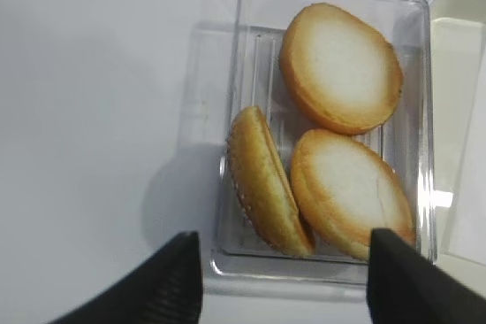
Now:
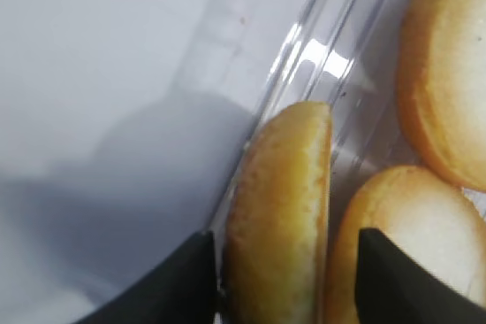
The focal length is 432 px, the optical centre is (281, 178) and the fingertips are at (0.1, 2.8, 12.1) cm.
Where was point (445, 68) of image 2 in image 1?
[306, 75]
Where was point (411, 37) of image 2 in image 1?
[284, 68]
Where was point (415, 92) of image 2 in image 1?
[297, 90]
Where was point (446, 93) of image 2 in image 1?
[312, 86]
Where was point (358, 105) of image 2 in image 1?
[283, 122]
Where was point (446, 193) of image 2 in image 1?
[341, 138]
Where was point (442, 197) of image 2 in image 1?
[338, 139]
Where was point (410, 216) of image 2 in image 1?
[324, 149]
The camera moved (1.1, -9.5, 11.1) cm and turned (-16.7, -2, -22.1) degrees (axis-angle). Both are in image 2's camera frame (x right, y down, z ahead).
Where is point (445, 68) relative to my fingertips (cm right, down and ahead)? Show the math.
Match in image 1: (306, 75)
Lens distortion: small
Without the rotation = (306, 75) rotated by (16.7, 2, 22.1) degrees = (392, -47)
Parallax in y = -47 − 68 = -115 px
Pixels from centre = -47 − 178 = -225 px
Depth = (focal length × move down − pixels from centre × move ahead) / parallax = (432 × (-9.5) − (-225) × 11.1) / (-115) = (-4104 − (-2497.5)) / (-115) = -1606.5 / (-115) = 14.0 cm
Right of the camera = (x − centre x) × depth / focal length = (445 − 281) × 14.0 / 432 = 5.3 cm
Down from the camera = (y − centre y) × depth / focal length = (68 − 178) × 14.0 / 432 = -3.6 cm
Offset = (right, down, depth) − fingertips = (5.3, -3.6, 14.0) − (0.1, 2.8, 12.1) = (5.2, -6.4, 1.9) cm
Between the fingers? no
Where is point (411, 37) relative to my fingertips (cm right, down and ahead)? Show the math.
Match in image 1: (284, 68)
Lens distortion: small
Without the rotation = (284, 68) rotated by (16.7, 2, 22.1) degrees = (373, -64)
Parallax in y = -64 − 37 = -101 px
Pixels from centre = -64 − 178 = -242 px
Depth = (focal length × move down − pixels from centre × move ahead) / parallax = (432 × (-9.5) − (-242) × 11.1) / (-101) = (-4104 − (-2686.2)) / (-101) = -1417.8 / (-101) = 14.0 cm
Right of the camera = (x − centre x) × depth / focal length = (411 − 281) × 14.0 / 432 = 4.2 cm
Down from the camera = (y − centre y) × depth / focal length = (37 − 178) × 14.0 / 432 = -4.6 cm
Offset = (right, down, depth) − fingertips = (4.2, -4.6, 14.0) − (0.1, 2.8, 12.1) = (4.1, -7.4, 1.9) cm
Between the fingers? no
